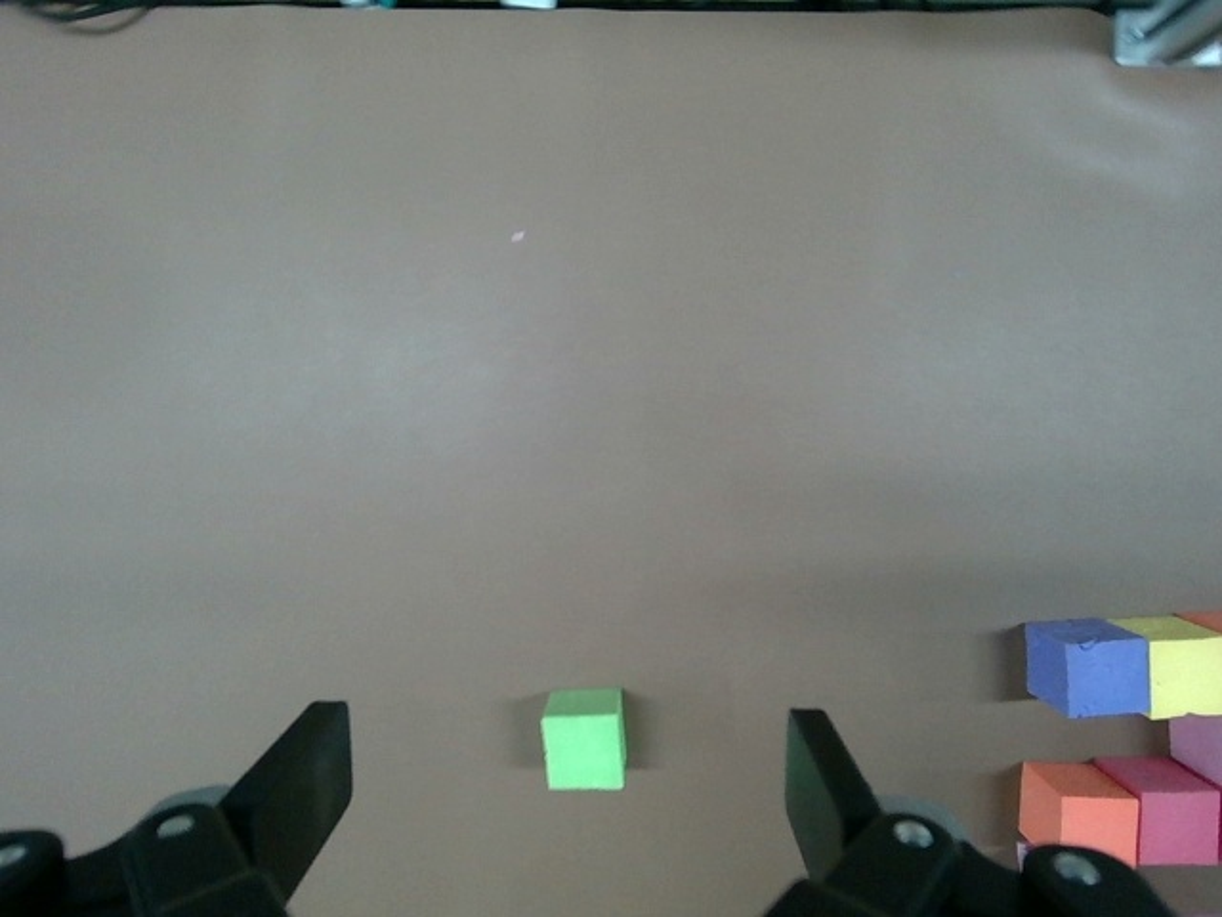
camera-to-purple cube at (1089, 667) distance = 564 millimetres.
gripper opening for the yellow-green cube at (583, 721) = 65 millimetres.
depth reading for the yellow-green cube at (583, 721) = 580 millimetres.
